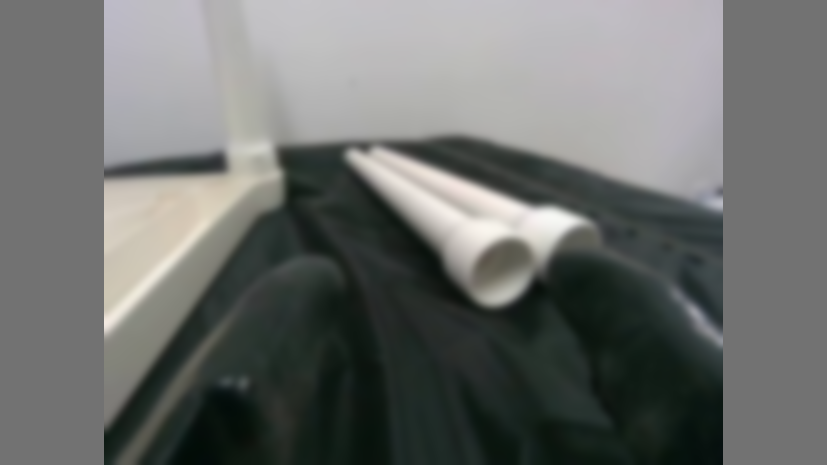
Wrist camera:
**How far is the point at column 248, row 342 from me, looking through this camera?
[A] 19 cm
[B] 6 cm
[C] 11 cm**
[B]

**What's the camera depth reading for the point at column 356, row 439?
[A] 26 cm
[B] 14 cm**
[B]

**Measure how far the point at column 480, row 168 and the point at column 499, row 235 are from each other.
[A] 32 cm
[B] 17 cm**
[A]

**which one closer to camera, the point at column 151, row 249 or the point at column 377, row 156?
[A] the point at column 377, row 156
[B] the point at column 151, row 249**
[B]

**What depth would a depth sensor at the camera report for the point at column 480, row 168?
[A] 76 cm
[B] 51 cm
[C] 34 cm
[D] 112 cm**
[B]

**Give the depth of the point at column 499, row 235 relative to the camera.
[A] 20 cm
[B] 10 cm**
[A]

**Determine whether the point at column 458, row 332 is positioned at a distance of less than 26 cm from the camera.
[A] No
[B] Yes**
[B]

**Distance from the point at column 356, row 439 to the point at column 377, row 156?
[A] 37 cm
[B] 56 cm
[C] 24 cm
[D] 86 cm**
[A]

